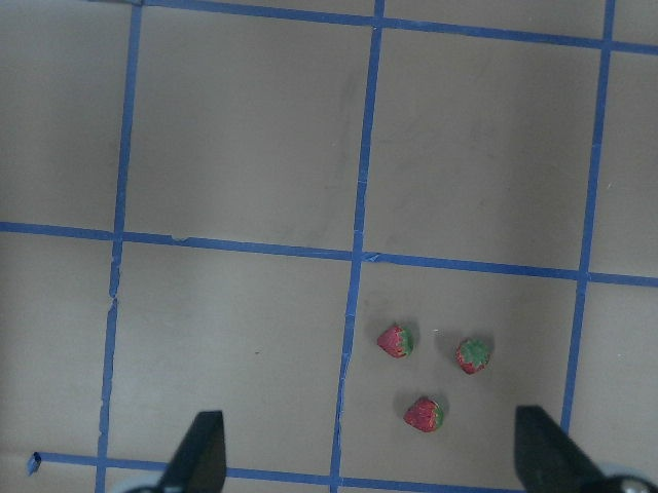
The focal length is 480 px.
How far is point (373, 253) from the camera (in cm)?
48.8
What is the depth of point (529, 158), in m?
0.486
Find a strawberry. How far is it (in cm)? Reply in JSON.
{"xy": [396, 341], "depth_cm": 46.6}
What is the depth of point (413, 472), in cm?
49.9
